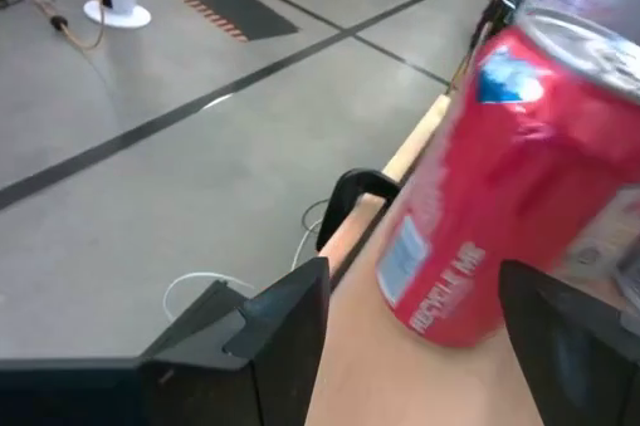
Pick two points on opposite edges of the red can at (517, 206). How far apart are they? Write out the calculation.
Physical span ~ 12.3 cm
Endpoints: (442, 344), (614, 33)
Apparent span = sqrt((614 - 442)**2 + (344 - 33)**2) = 355 px
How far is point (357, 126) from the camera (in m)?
2.027
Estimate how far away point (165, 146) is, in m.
1.557
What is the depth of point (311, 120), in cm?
195.8
